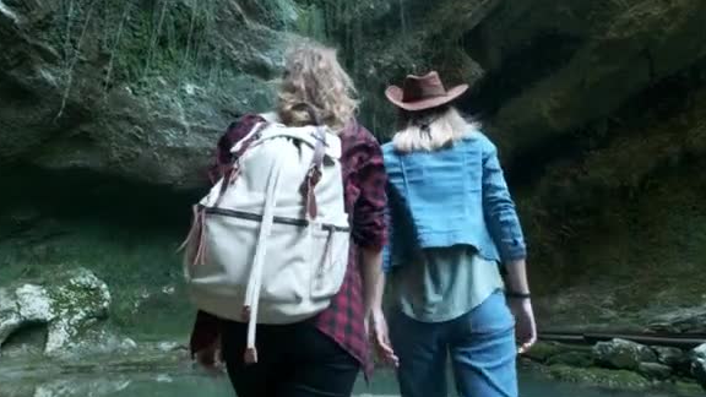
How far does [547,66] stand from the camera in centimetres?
816

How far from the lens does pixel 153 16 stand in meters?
7.80

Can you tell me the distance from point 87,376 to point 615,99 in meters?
5.84

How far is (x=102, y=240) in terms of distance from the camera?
8.70 m

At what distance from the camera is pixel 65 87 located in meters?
7.37

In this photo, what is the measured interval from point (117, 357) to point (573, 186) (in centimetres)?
513

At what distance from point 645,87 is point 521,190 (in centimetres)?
180

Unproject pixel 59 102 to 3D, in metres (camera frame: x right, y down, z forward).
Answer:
(-2.82, -0.92, 7.47)

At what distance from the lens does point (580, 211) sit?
8691 mm

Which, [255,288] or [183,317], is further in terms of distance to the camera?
[183,317]

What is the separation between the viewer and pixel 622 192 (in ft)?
27.7

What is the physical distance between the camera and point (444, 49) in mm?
8087

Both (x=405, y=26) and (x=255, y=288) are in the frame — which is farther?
(x=405, y=26)

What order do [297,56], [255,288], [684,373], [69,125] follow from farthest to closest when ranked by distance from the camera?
[69,125] → [684,373] → [297,56] → [255,288]

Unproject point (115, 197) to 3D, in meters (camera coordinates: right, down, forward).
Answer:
(-2.65, -0.01, 8.69)

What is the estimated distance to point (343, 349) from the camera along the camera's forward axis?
5.14 ft

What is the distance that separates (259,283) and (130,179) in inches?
283

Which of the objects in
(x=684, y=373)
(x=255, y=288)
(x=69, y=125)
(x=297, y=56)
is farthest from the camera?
(x=69, y=125)

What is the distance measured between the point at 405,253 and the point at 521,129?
6.67 meters

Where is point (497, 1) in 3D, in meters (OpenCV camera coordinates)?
(1.40, -1.91, 7.56)

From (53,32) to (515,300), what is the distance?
6.09 metres

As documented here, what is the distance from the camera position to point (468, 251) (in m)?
2.10
